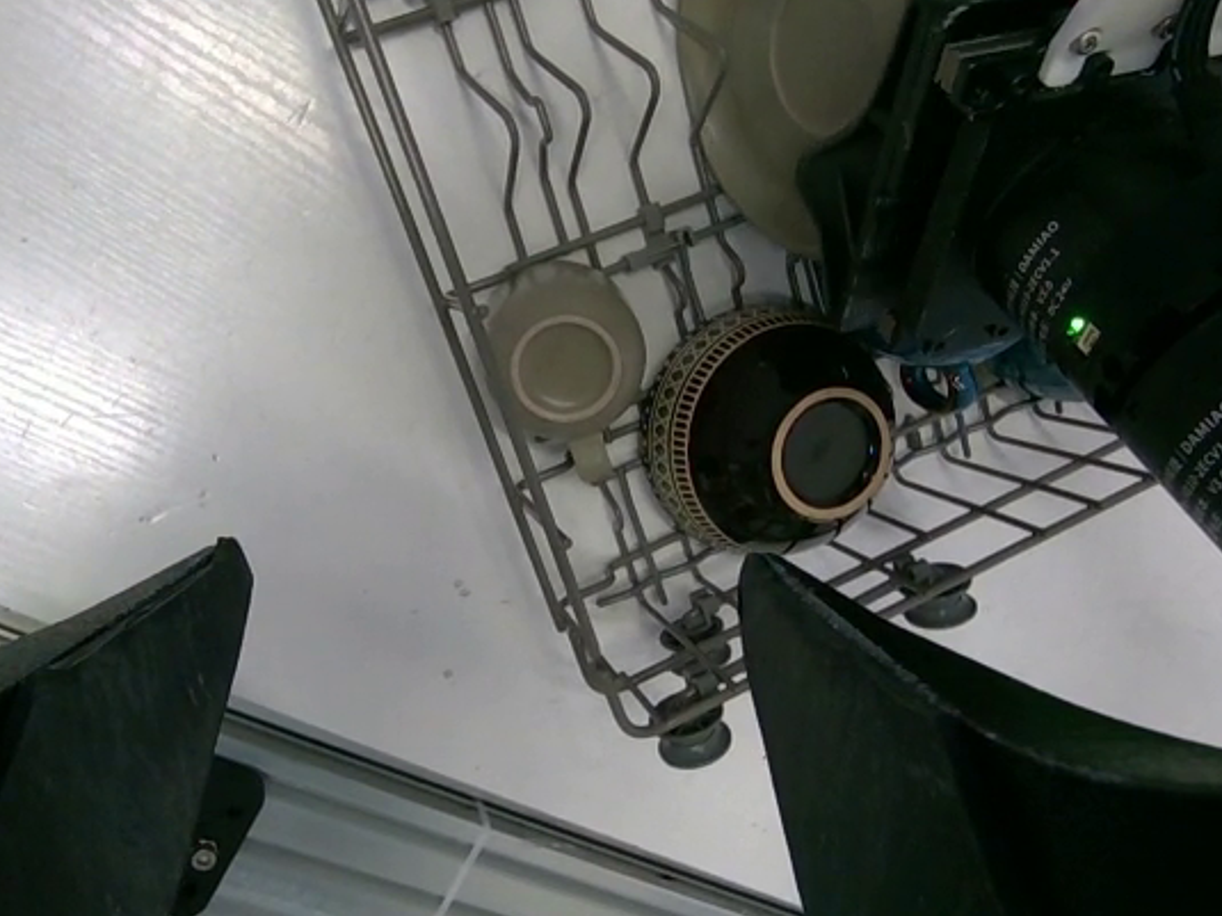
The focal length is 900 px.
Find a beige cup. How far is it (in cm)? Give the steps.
Pixel: (563, 327)
Endpoints: (536, 435), (593, 271)
Size in the image = √((593 − 536)² + (435 − 271)²) = 174 px
Real size ≈ 6.6 cm
Distance from the camera = focal length × real size ÷ size in the image = 900 × 6.6 ÷ 174 = 34.1 cm
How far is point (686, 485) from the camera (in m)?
0.369
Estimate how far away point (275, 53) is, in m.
0.329
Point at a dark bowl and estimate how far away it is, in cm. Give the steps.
Pixel: (770, 410)
Endpoints: (642, 430), (889, 430)
Size in the image = 889 − 642 = 247 px
Real size ≈ 9.9 cm
Distance from the camera = focal length × real size ÷ size in the image = 900 × 9.9 ÷ 247 = 36.1 cm
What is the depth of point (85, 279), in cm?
32.8
